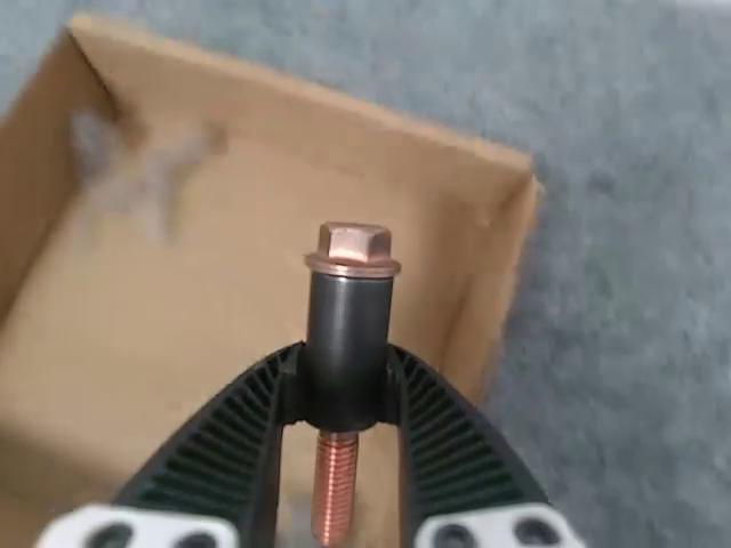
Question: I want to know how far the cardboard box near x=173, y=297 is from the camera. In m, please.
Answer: It's roughly 0.203 meters from the lens.

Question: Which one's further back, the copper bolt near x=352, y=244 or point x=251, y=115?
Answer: I think point x=251, y=115.

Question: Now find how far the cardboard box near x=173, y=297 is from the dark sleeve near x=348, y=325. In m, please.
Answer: approx 0.117 meters

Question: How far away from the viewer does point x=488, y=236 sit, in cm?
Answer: It's roughly 19.9 centimeters from the lens.

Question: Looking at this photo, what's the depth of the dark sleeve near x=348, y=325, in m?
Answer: Roughly 0.113 meters from the viewpoint.

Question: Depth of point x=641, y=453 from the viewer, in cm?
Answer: 18.1 centimeters or so.

